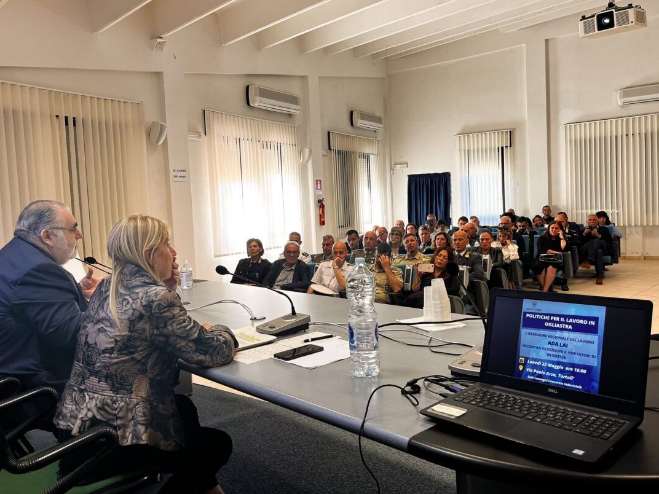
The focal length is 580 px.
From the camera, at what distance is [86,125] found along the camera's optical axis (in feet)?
22.2

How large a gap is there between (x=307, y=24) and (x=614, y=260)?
19.7 ft

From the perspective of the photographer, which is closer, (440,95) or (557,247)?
(557,247)

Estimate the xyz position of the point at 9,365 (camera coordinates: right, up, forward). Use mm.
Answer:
(-1293, -478, 2330)

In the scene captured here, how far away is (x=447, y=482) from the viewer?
266cm

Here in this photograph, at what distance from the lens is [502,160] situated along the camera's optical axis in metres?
12.1

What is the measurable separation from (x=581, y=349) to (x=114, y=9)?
6.44m

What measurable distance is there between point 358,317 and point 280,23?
290 inches

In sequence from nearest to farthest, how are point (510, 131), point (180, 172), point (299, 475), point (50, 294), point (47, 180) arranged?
point (50, 294)
point (299, 475)
point (47, 180)
point (180, 172)
point (510, 131)

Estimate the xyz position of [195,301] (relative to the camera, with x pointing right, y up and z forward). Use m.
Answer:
(-0.84, -0.34, 3.59)

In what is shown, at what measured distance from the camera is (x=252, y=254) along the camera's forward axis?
664 cm

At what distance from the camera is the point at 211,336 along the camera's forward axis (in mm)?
2041

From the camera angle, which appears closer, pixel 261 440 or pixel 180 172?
pixel 261 440

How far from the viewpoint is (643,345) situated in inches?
53.9

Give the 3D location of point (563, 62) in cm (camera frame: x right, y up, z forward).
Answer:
(462, 364, 1144)

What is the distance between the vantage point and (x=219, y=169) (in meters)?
8.65

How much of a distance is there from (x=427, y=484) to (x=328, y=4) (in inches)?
283

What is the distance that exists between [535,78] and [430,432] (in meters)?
11.5

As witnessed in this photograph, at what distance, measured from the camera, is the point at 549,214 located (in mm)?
11222

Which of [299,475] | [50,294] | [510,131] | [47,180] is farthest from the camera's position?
[510,131]

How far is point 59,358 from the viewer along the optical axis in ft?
7.92

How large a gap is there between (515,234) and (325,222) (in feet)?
11.4

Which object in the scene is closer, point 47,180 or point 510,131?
point 47,180
